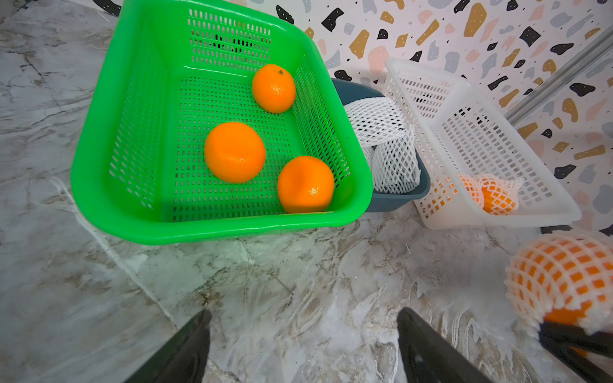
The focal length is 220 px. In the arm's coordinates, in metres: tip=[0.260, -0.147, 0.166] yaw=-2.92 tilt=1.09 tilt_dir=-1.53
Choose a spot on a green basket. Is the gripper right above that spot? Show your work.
Green basket: pixel (99, 185)
Going straight down, the gripper lands at: (254, 339)
Offset right in the image ≈ -0.138 m
Offset up in the image ≈ 0.088 m
Image right, in the arm's axes = (cos(yaw), sin(yaw)) = (cos(-2.92), sin(-2.92)) = (-0.976, -0.220)
Image up, in the arm's axes = (-sin(yaw), cos(yaw)) = (0.220, -0.976)
Move = offset right × image right + offset up × image up = -0.138 × (-0.976, -0.220) + 0.088 × (0.220, -0.976) = (0.154, -0.056) m
New position = tip + move = (0.260, -0.147) + (0.154, -0.056) = (0.414, -0.203) m
Length of the move = √(0.154² + (-0.056)²) = 0.164 m
Lined up (within 0.02 m)? 0.164 ≥ 0.02, so no
